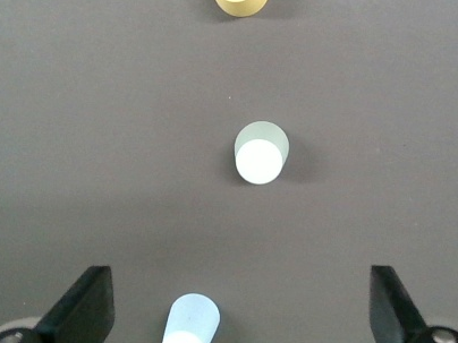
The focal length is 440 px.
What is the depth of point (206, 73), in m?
0.60
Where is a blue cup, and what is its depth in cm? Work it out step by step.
Position in the image: (192, 330)
Edge pixels: (167, 322), (211, 342)
Span in the image = √((211 − 167)² + (342 − 322)²) = 48 px
True span ≈ 6.7 cm
Distance from the camera = focal length × true span ÷ span in the image = 440 × 6.7 ÷ 48 = 61.4 cm
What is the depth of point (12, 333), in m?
0.11
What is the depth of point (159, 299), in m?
0.66
